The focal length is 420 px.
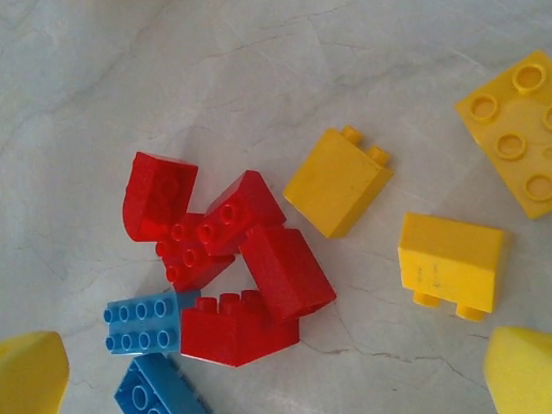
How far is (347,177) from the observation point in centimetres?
17.8

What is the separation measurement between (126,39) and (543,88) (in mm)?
266

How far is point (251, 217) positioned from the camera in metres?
0.190

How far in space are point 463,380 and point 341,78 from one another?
0.454 ft

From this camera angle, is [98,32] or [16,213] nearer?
[98,32]

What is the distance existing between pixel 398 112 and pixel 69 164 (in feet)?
0.866

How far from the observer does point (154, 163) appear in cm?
22.3

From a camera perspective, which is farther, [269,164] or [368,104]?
[269,164]

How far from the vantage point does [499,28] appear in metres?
0.162

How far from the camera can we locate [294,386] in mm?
205

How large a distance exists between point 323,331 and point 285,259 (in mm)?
43

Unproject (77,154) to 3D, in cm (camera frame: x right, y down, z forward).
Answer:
(-15.5, -4.1, 32.4)

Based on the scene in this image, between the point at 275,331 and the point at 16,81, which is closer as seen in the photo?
the point at 275,331

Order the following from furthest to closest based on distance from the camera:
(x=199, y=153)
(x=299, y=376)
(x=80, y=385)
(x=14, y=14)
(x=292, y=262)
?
(x=14, y=14) > (x=80, y=385) > (x=199, y=153) > (x=299, y=376) > (x=292, y=262)

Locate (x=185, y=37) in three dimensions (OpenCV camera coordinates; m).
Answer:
(-0.057, -0.107, 0.261)

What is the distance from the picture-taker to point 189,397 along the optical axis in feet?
0.759

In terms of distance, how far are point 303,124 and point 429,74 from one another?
6.3cm

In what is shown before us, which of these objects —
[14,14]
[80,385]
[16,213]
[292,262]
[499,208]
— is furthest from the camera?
[14,14]

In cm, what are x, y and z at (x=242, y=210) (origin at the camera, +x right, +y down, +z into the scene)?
(-1.5, 0.1, 19.2)

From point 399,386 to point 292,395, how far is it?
0.178 feet

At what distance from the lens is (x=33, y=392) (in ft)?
0.271

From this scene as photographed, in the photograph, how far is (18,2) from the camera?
0.403 meters

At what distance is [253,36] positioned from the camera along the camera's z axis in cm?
23.0
